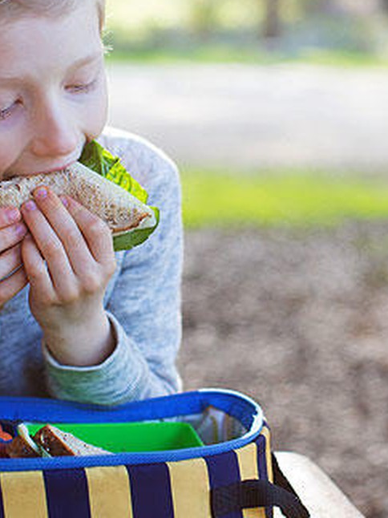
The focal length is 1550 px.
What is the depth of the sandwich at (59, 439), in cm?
90.1
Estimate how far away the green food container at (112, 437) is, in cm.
97.7
